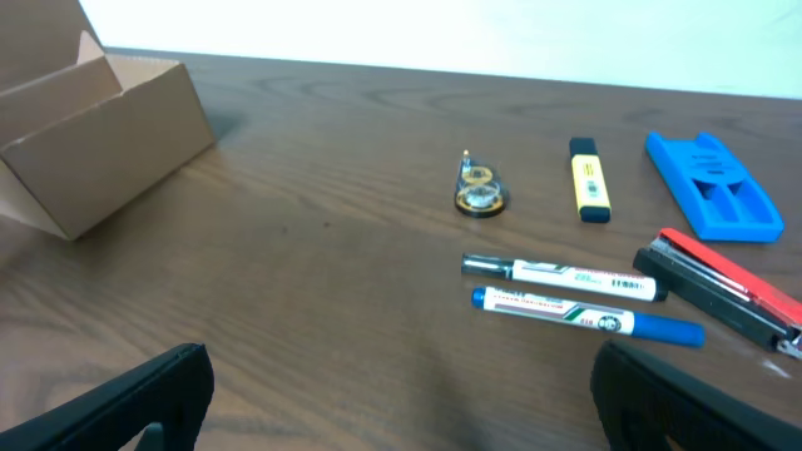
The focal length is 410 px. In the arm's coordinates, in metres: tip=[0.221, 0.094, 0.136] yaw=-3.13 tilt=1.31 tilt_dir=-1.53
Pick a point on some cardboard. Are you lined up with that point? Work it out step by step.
Cardboard: at (104, 125)
Going straight down, the gripper lands: below the image
Gap right in the image ≈ -0.284 m
Gap up in the image ≈ 0.295 m
Image right, in the arm's axes = (cos(yaw), sin(yaw)) = (cos(-3.13), sin(-3.13)) = (-1.000, -0.012)
Image up, in the arm's axes = (-sin(yaw), cos(yaw)) = (0.012, -1.000)
Move = gap right · image right + gap up · image up = -0.284 · (-1.000, -0.012) + 0.295 · (0.012, -1.000) = (0.288, -0.292) m
New position = tip + move = (0.221, 0.094) + (0.288, -0.292) = (0.509, -0.198) m
Distance to move = √(0.288² + (-0.292)²) = 0.410 m
Lined up (within 0.02 m)? 0.410 ≥ 0.02, so no
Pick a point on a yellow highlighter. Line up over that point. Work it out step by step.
Yellow highlighter: at (589, 177)
Going straight down, the gripper lands: below the image
Gap right in the image ≈ 0.159 m
Gap up in the image ≈ 0.259 m
Image right, in the arm's axes = (cos(yaw), sin(yaw)) = (cos(-3.13), sin(-3.13)) = (-1.000, -0.012)
Image up, in the arm's axes = (-sin(yaw), cos(yaw)) = (0.012, -1.000)
Move = gap right · image right + gap up · image up = 0.159 · (-1.000, -0.012) + 0.259 · (0.012, -1.000) = (-0.156, -0.261) m
New position = tip + move = (0.221, 0.094) + (-0.156, -0.261) = (0.065, -0.167) m
Distance to move = √((-0.156)² + (-0.261)²) = 0.304 m
Lined up before the move (within 0.02 m)? 0.304 ≥ 0.02, so no
